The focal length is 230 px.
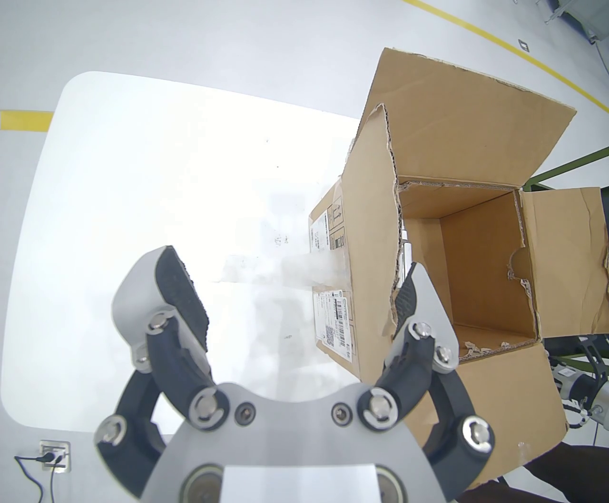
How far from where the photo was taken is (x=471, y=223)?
0.417 m

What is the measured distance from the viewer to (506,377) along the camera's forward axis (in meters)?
0.264

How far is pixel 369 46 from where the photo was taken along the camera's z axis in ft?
4.323

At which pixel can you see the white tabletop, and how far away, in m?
(167,165), 0.378 m

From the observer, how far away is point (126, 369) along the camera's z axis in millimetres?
323

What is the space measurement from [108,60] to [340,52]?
119.6cm

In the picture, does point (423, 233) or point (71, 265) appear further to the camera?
point (423, 233)

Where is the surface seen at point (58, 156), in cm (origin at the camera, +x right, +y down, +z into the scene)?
(-38.7, -15.7, 33.9)

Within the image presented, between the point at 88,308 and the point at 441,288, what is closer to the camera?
the point at 88,308

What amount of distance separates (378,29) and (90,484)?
2708mm

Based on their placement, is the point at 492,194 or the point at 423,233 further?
the point at 423,233

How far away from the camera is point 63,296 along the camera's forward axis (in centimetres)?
31.6

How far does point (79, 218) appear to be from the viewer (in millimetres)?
335

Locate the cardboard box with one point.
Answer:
(376, 237)

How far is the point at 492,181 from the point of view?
316 mm

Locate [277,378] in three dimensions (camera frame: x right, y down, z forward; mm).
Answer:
(-32, 206, 371)

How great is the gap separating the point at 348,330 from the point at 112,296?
34.7 cm

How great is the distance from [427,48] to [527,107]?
6.049ft

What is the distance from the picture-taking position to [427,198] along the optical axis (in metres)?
0.358
